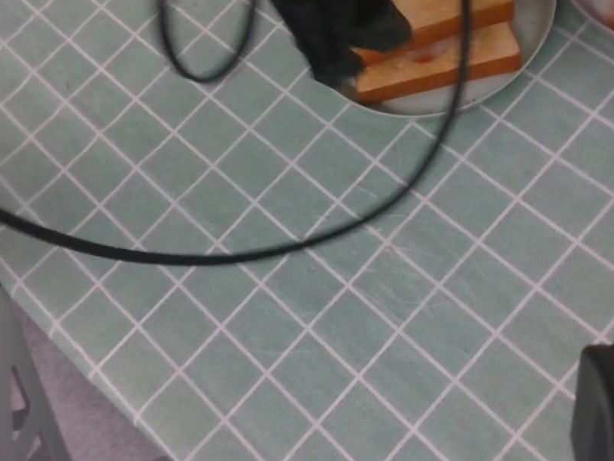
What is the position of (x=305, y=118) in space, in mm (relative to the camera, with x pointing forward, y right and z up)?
(525, -1, 86)

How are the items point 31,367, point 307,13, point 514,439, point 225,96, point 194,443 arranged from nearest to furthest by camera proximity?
point 307,13 → point 514,439 → point 194,443 → point 225,96 → point 31,367

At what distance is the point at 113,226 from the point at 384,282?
8.48 inches

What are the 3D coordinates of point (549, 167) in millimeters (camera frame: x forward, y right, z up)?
(460, 165, 43)

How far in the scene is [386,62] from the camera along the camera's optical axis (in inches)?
19.59

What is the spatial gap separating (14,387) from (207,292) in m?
0.22

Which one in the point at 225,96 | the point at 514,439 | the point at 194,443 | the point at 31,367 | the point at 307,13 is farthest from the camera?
the point at 31,367

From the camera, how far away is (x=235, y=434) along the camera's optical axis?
456 millimetres

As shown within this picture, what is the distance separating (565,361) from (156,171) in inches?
12.96

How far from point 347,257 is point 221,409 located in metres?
0.13

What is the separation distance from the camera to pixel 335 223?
48.9cm

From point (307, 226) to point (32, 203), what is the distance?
22.9cm

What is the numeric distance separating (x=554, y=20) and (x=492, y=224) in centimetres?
16.5

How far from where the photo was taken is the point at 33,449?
58.8cm

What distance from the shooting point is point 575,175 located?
0.45 meters

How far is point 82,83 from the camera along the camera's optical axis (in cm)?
59.3

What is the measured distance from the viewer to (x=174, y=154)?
545mm

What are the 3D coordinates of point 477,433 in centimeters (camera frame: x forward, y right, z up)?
(41.5, 10.4, -12.4)

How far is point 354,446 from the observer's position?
1.420 ft

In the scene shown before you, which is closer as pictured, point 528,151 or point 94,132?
point 528,151

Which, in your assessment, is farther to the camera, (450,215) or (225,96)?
(225,96)

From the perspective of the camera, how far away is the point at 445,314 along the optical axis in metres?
0.45

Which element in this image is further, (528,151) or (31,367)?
(31,367)
